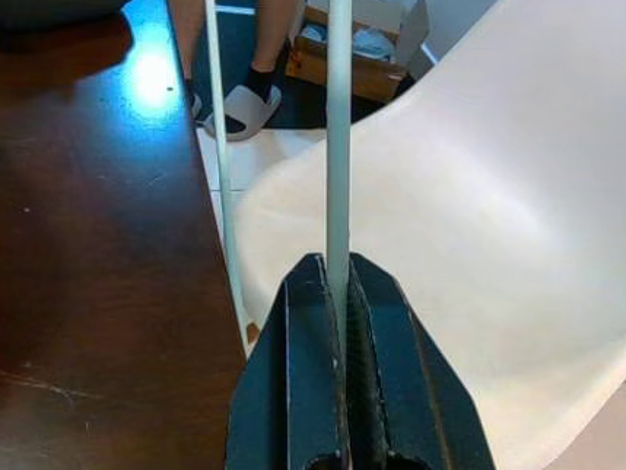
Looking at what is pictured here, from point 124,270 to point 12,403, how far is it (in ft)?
0.191

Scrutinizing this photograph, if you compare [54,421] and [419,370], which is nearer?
[419,370]

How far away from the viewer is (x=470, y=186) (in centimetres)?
81.6

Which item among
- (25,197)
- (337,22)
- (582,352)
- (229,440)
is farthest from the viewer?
(582,352)

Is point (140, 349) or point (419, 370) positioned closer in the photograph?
point (419, 370)

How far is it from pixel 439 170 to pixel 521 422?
0.350 meters

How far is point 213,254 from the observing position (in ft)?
0.752

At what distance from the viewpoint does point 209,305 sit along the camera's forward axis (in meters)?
0.214

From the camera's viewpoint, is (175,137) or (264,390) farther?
(175,137)

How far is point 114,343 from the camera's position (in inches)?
7.56

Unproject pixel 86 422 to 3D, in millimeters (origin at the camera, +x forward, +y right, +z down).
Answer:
(172, -65, 54)

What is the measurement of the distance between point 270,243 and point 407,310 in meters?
0.603

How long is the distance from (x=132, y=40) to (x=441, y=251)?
1.798ft

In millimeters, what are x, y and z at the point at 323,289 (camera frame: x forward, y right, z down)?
(90, 1, 8)

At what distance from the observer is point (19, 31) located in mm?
292

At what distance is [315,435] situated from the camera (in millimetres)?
69

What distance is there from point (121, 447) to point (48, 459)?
0.063 feet

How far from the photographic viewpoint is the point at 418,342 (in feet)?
0.268

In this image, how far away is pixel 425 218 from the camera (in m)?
0.799

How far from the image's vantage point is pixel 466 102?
807mm

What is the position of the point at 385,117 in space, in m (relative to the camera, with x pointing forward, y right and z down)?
(0.841, 0.102, -0.168)

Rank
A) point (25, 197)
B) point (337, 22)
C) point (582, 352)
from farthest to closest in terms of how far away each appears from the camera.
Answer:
point (582, 352) > point (25, 197) > point (337, 22)

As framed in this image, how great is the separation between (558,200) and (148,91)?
61.5cm
